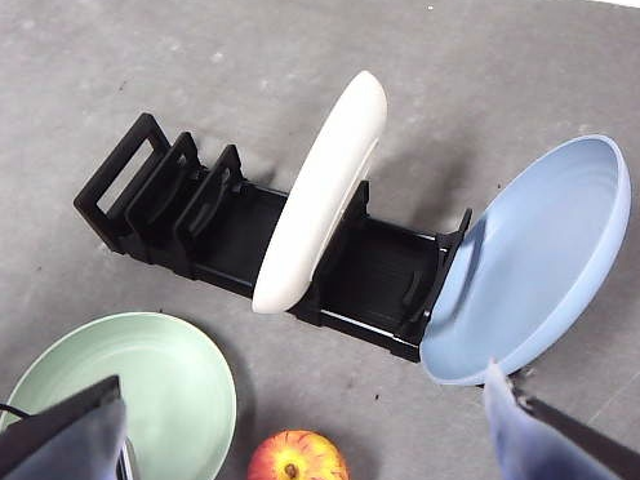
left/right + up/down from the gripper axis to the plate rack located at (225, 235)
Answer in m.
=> 0.08 m to the left, 0.09 m down
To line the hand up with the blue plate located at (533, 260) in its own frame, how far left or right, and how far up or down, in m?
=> 0.16 m to the right, 0.07 m down
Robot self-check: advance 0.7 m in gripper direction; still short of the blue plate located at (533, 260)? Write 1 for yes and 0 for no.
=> 0
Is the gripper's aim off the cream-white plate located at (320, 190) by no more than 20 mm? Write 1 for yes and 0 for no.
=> 1
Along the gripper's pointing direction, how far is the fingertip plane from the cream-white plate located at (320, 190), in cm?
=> Around 24 cm
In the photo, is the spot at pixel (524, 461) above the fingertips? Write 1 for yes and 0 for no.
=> 0
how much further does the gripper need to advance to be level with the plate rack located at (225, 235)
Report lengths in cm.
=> Around 43 cm
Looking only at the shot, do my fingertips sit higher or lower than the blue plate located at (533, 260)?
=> Lower
